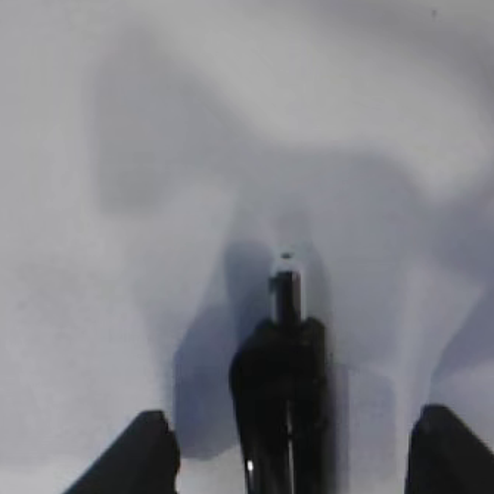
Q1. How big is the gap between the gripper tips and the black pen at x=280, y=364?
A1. 1.3 cm.

